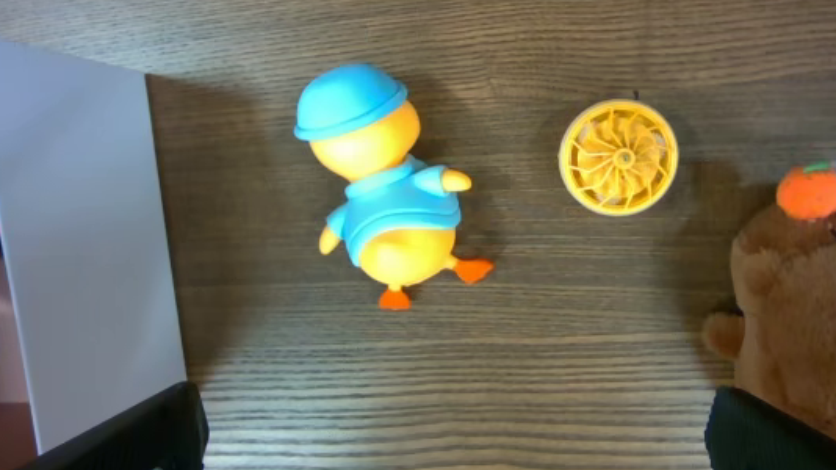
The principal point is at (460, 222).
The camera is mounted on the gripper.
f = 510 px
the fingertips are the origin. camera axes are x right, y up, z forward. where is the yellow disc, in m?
(0.070, 0.069, 0.128)

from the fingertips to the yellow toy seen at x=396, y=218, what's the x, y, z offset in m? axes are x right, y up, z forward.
(-0.027, 0.036, 0.124)

